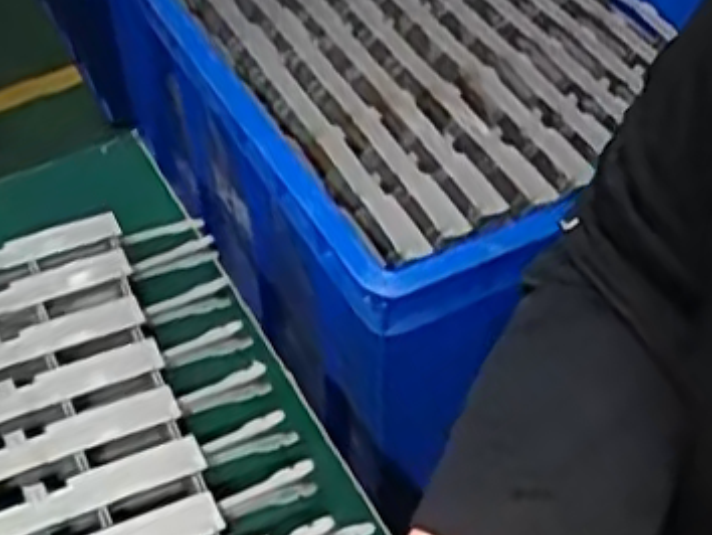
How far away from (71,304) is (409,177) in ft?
0.978

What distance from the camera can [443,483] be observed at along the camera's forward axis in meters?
0.419

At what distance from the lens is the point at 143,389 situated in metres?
0.556

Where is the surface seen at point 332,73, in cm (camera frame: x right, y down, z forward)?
(-1.9, -15.5, 89.7)

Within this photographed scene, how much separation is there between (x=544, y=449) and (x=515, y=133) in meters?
0.478

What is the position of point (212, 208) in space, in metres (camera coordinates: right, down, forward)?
(-0.118, -0.049, 0.914)

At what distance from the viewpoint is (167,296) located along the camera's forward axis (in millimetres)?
620

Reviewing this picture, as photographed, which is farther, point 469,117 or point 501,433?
point 469,117

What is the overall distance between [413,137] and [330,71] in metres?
0.107

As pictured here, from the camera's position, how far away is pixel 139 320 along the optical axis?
58.9cm

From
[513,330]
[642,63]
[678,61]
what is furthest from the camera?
[642,63]

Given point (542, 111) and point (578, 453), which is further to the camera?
point (542, 111)

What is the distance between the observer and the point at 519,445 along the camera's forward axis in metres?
0.406

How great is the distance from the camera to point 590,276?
40.3 centimetres

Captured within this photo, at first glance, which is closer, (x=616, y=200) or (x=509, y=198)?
(x=616, y=200)

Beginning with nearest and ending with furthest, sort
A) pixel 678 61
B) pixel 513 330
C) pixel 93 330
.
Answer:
pixel 678 61, pixel 513 330, pixel 93 330

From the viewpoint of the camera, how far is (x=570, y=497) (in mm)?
393

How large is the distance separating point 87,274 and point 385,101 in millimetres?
345

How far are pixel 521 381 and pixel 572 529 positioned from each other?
5.5cm

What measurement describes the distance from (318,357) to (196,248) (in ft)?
0.759

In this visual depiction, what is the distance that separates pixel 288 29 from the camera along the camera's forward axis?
3.098 feet

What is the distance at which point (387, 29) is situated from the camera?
0.937 m

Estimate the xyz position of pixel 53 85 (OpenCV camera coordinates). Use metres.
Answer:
(-0.566, -0.340, 2.070)
